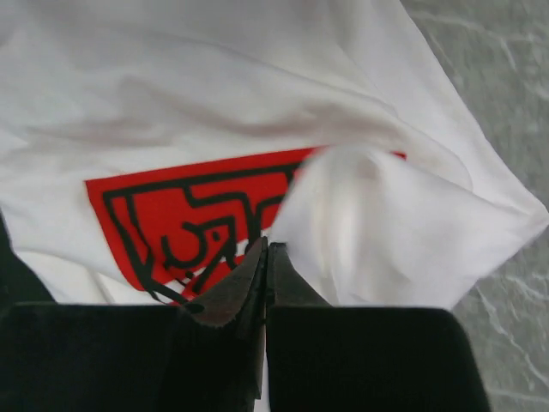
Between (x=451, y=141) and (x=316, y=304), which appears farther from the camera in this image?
(x=451, y=141)

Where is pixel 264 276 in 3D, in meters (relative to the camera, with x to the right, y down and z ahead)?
(-0.005, 0.022, 0.103)

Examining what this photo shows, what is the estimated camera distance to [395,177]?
0.802 feet

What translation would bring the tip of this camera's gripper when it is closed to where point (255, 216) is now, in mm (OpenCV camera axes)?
(-16, -8, 129)

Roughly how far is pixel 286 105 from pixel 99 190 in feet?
0.541

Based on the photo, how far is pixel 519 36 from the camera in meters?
0.261

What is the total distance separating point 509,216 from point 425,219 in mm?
73

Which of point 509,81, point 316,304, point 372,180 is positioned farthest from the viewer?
point 509,81

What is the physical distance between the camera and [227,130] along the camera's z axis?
0.268 m

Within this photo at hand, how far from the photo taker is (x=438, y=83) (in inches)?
10.35

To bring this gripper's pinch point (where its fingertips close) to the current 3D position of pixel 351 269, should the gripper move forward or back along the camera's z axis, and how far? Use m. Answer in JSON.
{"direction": "forward", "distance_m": 0.096}

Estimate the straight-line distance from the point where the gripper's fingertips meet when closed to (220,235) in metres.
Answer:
0.139

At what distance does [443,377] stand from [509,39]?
1.044ft

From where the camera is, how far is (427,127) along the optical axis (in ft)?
0.873

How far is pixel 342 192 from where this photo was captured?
0.778ft

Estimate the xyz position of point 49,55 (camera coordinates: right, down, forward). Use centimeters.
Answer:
(-17.2, -11.0, 24.7)

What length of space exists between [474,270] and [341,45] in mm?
206

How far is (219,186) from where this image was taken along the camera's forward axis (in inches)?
10.81

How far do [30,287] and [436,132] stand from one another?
1.181 feet

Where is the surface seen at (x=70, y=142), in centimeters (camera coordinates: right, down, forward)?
(-16.5, -4.8, 26.1)

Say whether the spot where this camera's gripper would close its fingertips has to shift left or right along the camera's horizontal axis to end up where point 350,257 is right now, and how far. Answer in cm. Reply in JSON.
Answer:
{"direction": "right", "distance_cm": 5.5}

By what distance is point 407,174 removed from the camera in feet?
0.806

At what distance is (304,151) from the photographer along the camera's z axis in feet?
0.889

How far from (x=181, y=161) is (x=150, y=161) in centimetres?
2.5

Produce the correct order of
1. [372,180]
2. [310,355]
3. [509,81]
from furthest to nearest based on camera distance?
1. [509,81]
2. [372,180]
3. [310,355]

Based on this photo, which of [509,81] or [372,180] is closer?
[372,180]

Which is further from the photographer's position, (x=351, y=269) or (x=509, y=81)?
(x=509, y=81)
